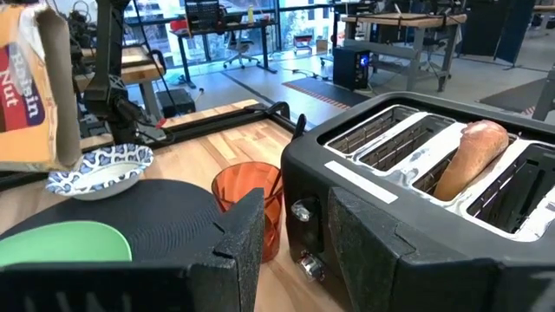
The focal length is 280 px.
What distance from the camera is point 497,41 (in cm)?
395.8

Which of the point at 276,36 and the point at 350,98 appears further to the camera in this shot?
the point at 276,36

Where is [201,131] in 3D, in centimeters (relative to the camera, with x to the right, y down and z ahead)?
(-19.1, -6.0, 73.8)

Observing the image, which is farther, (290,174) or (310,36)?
(310,36)

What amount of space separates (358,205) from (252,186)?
31.4 cm

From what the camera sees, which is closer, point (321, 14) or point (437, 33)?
point (437, 33)

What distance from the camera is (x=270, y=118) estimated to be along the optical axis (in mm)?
802

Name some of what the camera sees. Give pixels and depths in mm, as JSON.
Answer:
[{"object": "patterned bowl", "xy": [99, 169], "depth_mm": 586}]

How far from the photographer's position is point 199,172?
1.905ft

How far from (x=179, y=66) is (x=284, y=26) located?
2.000 m

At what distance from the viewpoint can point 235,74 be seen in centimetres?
471.4

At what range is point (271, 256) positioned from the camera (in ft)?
1.240

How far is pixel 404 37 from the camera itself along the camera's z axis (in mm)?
3502

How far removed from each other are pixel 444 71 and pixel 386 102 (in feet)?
12.081

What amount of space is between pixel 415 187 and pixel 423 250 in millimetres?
208

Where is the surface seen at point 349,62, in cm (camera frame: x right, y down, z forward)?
(96.6, -117.6, 363.0)

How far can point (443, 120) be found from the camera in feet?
1.089

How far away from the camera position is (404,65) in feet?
11.948
